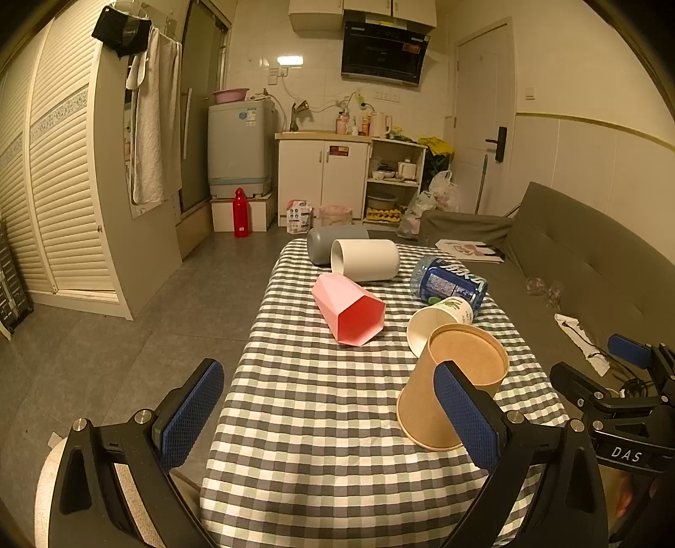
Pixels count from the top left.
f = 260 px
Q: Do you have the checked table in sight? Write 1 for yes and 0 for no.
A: 1
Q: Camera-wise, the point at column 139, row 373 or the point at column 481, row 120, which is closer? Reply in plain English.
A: It looks like the point at column 139, row 373 is nearer.
